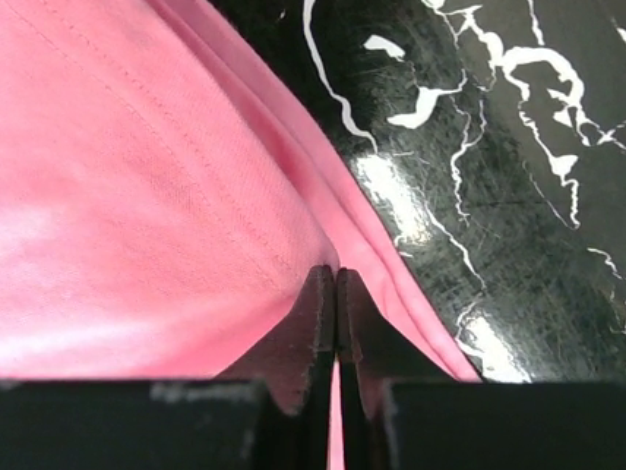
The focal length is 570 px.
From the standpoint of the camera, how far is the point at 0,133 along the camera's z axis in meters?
0.147

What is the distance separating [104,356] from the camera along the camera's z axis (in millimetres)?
178

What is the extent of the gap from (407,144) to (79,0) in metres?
0.092

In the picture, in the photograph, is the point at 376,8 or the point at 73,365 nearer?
the point at 376,8

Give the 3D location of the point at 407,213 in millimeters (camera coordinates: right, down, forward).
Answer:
(30, -7, 178)

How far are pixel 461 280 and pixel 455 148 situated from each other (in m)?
0.049

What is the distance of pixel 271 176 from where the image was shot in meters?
0.148

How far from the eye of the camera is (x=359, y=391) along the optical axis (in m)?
0.076

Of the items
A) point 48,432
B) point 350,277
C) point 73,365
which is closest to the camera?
point 48,432

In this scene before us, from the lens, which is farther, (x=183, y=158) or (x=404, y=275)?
(x=404, y=275)

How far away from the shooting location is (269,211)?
0.152 meters

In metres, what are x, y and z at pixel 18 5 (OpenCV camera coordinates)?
(-0.067, -0.052, 0.131)

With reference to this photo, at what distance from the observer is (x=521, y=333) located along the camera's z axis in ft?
0.676

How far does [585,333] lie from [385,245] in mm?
89

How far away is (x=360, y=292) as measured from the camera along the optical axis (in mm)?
126

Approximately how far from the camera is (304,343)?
0.316 ft

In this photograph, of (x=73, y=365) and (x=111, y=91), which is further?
(x=73, y=365)

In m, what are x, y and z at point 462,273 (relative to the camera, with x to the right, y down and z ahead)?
(0.050, 0.013, 0.191)

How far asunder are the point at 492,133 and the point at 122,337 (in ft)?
0.411

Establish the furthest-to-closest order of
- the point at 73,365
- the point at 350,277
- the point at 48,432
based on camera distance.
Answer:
the point at 73,365
the point at 350,277
the point at 48,432

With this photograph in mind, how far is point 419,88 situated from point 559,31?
4.1 cm

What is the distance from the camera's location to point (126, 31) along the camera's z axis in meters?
0.133
